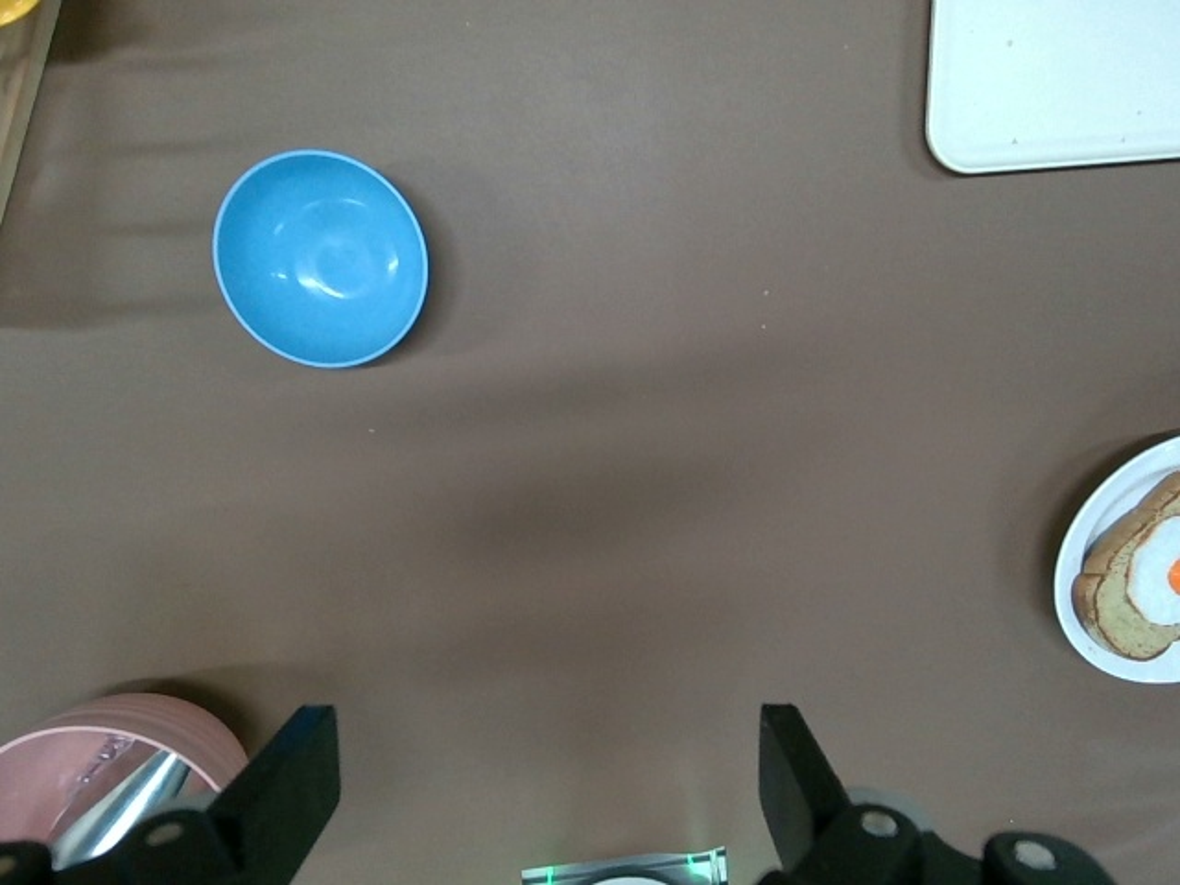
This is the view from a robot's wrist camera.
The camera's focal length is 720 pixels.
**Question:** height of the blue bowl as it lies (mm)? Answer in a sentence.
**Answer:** I'd say 46 mm.

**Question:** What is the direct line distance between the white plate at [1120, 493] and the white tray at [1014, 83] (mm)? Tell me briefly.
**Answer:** roughly 328 mm

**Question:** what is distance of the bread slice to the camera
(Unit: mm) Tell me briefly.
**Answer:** Maybe 568 mm.

